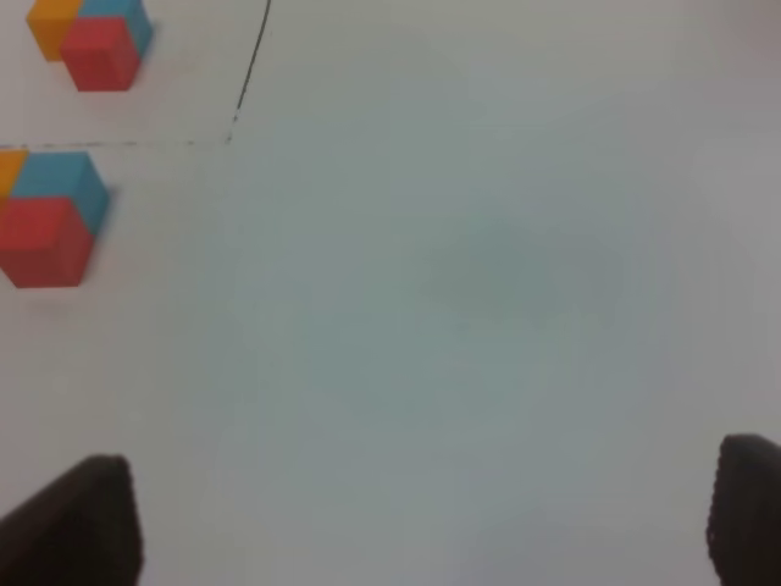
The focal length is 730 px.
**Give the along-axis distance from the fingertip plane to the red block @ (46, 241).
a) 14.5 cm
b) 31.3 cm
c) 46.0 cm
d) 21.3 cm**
b

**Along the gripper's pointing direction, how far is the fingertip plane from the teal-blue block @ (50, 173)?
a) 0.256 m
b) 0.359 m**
b

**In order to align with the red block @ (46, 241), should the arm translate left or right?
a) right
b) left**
b

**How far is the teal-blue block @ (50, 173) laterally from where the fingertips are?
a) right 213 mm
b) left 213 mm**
b

